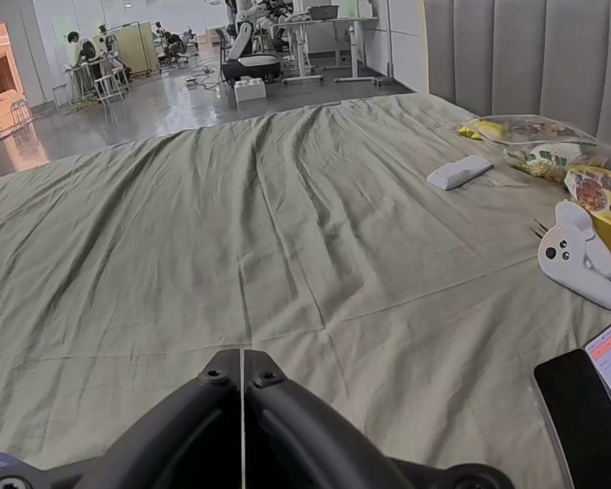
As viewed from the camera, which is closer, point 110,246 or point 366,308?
point 366,308

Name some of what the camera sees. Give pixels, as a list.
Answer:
- padded headboard [594, 77]
- white controller [576, 261]

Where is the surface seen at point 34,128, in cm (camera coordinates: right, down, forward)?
(-442.4, -187.3, 401.3)

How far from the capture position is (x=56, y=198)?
23.80 inches

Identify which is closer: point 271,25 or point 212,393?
point 212,393

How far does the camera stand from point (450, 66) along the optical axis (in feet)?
2.697

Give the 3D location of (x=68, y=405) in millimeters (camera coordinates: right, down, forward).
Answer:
(-220, 166, 245)

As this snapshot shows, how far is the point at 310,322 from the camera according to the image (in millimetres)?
339

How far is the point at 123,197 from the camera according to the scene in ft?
1.906

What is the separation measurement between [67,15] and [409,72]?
23.309ft

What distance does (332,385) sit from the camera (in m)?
0.281

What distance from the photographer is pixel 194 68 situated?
5381 millimetres

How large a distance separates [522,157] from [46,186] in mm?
1097

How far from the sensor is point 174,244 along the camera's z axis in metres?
0.452

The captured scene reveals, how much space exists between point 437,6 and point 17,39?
298.86 inches

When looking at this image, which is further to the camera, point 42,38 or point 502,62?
point 42,38

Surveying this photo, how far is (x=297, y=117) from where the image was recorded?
0.881 m

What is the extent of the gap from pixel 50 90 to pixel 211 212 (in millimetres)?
7103
